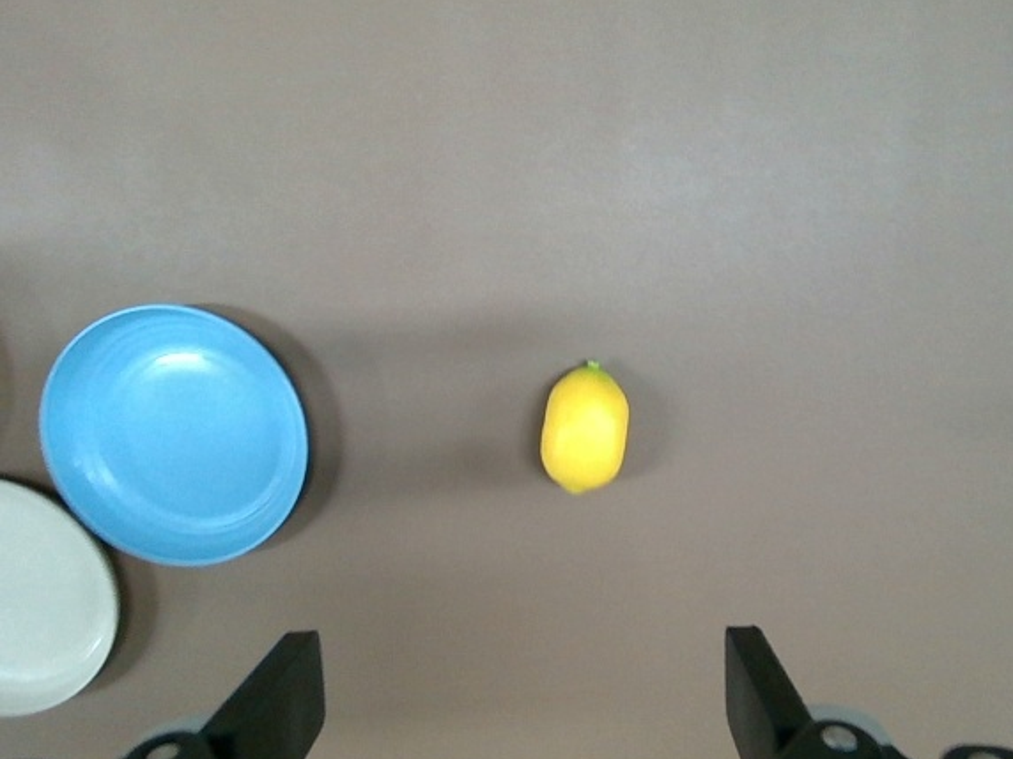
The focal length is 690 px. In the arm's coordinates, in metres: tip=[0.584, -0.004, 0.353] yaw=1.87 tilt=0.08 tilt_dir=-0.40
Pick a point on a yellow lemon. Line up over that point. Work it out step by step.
Yellow lemon: at (585, 429)
Where the gripper would land: (572, 400)
Offset right in the image: about 0.008 m
Offset up in the image: about -0.017 m
Image right, in the arm's axes = (cos(yaw), sin(yaw)) = (cos(1.87), sin(1.87)) = (-0.295, 0.956)
Image up, in the arm's axes = (-sin(yaw), cos(yaw)) = (-0.956, -0.295)
Move = offset right * image right + offset up * image up = 0.008 * (-0.295, 0.956) + (-0.017) * (-0.956, -0.295) = (0.014, 0.013) m
New position = tip + move = (0.584, -0.004) + (0.014, 0.013) = (0.598, 0.009) m
Length of the move = sqrt(0.014^2 + 0.013^2) = 0.019 m
Lined up to begin with (within 0.02 m)? 0.019 < 0.02, so yes
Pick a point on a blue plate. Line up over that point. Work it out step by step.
Blue plate: at (176, 436)
Where the gripper would land: (572, 400)
Offset right in the image: about -0.299 m
Offset up in the image: about -0.033 m
Image right, in the arm's axes = (cos(yaw), sin(yaw)) = (cos(1.87), sin(1.87)) = (-0.295, 0.956)
Image up, in the arm's axes = (-sin(yaw), cos(yaw)) = (-0.956, -0.295)
Move = offset right * image right + offset up * image up = -0.299 * (-0.295, 0.956) + (-0.033) * (-0.956, -0.295) = (0.120, -0.276) m
New position = tip + move = (0.584, -0.004) + (0.120, -0.276) = (0.704, -0.280) m
Length of the move = sqrt(0.120^2 + (-0.276)^2) = 0.301 m
Lined up to begin with (within 0.02 m)? 0.301 >= 0.02, so no
